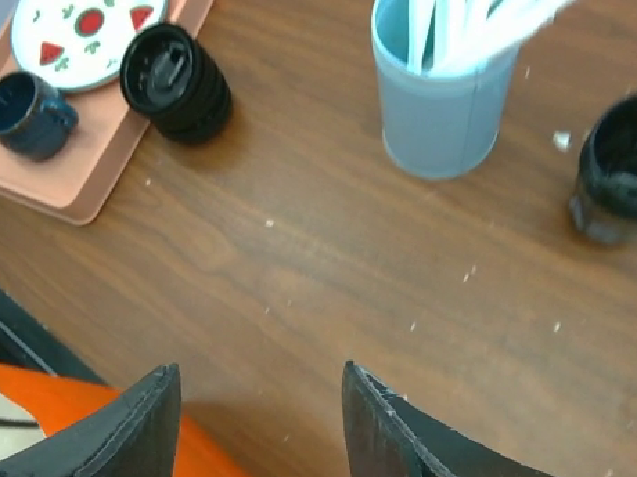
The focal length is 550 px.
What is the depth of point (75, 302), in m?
0.59
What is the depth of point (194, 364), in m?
0.54
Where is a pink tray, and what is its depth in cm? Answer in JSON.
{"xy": [75, 174], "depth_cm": 60.5}
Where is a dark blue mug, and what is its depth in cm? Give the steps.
Location: (25, 109)
Edges: (6, 146), (50, 86)
Apparent span = √((50 - 6)² + (146 - 86)²) = 74 px
True span ≈ 7.9 cm
Depth = focal length · true span / apparent span = 550 · 7.9 / 74 = 58.7 cm
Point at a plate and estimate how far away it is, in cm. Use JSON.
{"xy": [90, 6], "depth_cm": 64.3}
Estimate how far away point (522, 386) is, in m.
0.46
